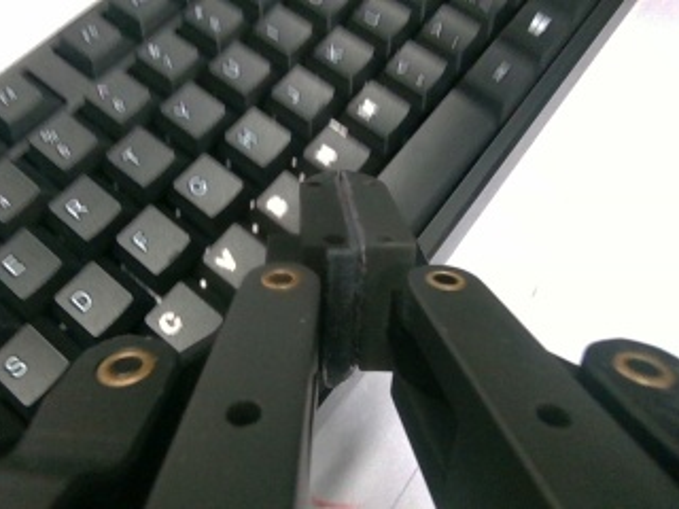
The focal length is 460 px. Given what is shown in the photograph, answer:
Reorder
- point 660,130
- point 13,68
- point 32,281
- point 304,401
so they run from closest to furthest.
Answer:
point 304,401, point 32,281, point 13,68, point 660,130

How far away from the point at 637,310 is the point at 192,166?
0.13m

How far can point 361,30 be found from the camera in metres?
0.14

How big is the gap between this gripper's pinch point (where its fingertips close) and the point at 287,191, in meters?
0.02

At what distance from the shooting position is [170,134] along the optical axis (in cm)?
12.1

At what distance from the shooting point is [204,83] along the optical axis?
0.419 feet

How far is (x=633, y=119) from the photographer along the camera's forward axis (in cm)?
15.8

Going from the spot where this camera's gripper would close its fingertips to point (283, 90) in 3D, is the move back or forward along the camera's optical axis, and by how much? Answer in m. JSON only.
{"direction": "forward", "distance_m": 0.018}

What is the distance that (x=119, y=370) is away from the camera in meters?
0.06

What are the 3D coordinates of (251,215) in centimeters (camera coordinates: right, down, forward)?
(-2.2, -1.0, 11.3)

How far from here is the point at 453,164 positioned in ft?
0.41

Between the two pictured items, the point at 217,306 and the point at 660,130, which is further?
the point at 660,130

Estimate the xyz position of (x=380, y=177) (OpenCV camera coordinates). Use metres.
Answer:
(0.010, -0.020, 0.120)

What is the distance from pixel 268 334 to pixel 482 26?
4.89 inches

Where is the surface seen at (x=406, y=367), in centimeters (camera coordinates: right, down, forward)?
(1.1, 1.9, 7.8)

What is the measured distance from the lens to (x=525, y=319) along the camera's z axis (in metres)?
0.13

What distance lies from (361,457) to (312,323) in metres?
0.06

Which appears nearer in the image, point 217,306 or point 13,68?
point 217,306

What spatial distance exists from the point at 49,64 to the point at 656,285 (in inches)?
7.22

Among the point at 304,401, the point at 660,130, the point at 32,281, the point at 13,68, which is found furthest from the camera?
the point at 660,130

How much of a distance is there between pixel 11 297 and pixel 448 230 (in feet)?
0.35

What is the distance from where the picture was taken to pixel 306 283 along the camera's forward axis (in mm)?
75

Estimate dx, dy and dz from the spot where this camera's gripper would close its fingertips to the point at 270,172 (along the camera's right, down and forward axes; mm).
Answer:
(-15, -17, 11)

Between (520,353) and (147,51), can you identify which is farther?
(147,51)

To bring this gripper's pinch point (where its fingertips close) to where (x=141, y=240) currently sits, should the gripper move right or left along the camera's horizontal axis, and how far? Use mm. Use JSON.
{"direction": "left", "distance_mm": 44}

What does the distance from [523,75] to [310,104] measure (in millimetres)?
63

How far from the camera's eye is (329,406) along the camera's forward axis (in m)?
0.12
